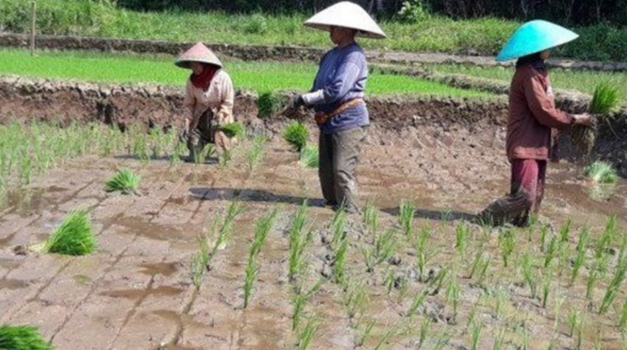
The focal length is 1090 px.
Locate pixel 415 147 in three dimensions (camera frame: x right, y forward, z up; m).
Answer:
(1.04, 11.13, 0.28)

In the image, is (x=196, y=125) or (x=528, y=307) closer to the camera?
(x=528, y=307)

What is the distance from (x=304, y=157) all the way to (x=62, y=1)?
49.5ft

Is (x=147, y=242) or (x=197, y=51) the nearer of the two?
(x=147, y=242)

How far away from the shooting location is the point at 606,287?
5.39 meters

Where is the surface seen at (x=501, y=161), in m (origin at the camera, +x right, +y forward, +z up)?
(1.77, 10.33, 0.13)

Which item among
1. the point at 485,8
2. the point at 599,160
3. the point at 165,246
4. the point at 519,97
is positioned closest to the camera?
the point at 165,246

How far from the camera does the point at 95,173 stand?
8.09 m

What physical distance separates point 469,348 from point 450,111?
24.3ft

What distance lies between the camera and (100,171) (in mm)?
8227

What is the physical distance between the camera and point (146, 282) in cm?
496

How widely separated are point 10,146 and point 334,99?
2.99m

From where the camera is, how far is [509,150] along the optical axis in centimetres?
706

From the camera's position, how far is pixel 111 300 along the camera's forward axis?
4648 millimetres

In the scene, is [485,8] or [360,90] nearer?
[360,90]

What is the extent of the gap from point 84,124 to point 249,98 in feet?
5.56

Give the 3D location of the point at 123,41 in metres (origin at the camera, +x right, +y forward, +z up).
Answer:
(-3.37, 19.41, 2.37)

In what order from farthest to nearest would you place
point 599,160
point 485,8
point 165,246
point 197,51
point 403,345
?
point 485,8 > point 599,160 > point 197,51 > point 165,246 > point 403,345

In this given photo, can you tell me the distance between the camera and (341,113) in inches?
279

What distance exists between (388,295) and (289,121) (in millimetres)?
6249

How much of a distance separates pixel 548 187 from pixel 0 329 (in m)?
6.28

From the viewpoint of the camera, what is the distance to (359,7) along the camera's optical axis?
23.8 feet

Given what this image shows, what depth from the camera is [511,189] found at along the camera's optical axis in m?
6.98
